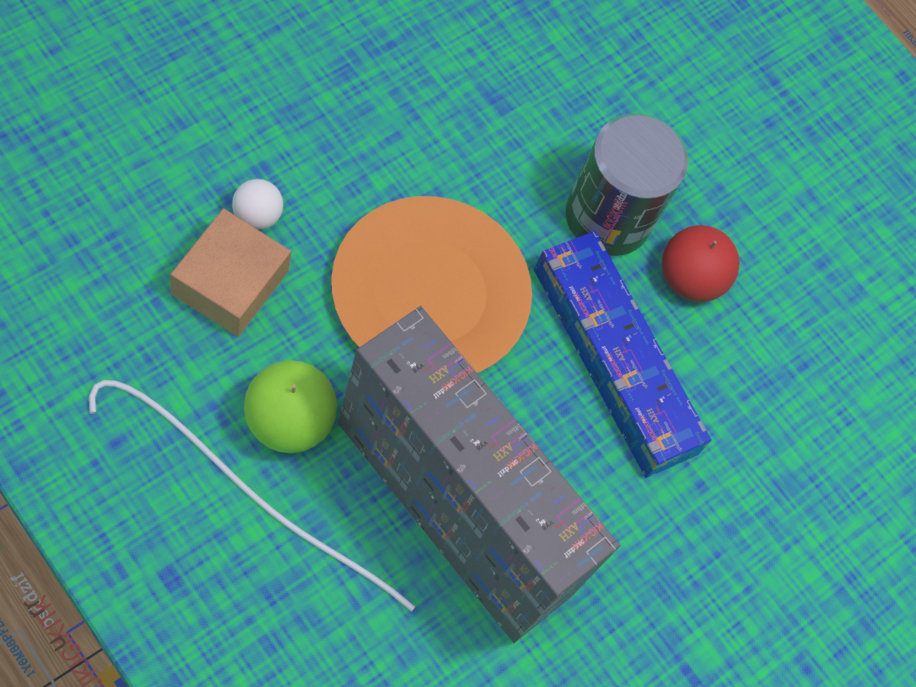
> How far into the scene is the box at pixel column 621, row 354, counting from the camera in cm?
118.7 centimeters
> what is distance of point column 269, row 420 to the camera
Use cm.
110.4 centimeters
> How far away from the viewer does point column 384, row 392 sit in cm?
103.6 centimeters
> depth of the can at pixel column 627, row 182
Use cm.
116.2 centimeters
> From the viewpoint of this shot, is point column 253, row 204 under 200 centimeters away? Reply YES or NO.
YES
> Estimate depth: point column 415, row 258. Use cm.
122.8 centimeters
